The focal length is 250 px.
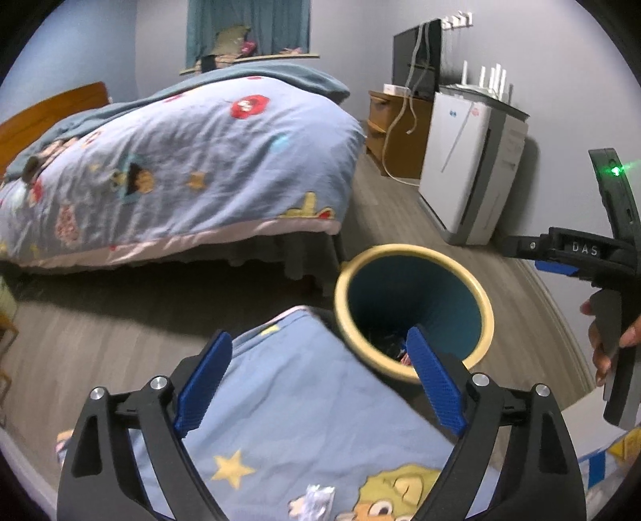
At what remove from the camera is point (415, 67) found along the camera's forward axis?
3.061 ft

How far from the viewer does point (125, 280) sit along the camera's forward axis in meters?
0.691

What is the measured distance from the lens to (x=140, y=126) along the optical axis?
15.37 inches

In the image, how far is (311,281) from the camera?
73.4 centimetres

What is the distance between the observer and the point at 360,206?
3.556ft

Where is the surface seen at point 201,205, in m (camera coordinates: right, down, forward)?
(-0.224, -0.111, 0.416)

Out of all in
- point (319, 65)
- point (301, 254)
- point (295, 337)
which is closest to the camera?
point (295, 337)

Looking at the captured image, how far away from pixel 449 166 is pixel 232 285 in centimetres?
90.0

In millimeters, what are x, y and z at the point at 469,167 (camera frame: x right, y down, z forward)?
(515, -337, 694)

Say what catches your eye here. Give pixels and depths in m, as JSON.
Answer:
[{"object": "patterned bedding", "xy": [305, 417], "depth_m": 0.249}]

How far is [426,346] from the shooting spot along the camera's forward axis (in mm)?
94

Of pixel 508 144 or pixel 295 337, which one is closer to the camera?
pixel 295 337

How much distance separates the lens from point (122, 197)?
16.78 inches

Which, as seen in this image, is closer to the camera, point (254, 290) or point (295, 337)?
point (295, 337)

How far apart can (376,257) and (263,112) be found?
1.097 ft

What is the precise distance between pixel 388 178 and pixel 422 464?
4.640ft

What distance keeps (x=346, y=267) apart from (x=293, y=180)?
0.159 m

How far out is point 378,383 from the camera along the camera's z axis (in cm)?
28.0
